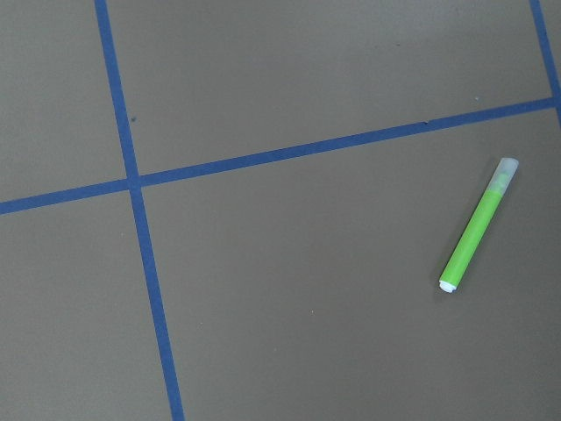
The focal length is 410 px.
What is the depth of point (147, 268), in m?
0.353
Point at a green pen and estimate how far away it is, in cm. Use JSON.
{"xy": [452, 274], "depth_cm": 35.8}
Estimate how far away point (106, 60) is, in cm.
36.1
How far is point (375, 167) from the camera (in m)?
0.373
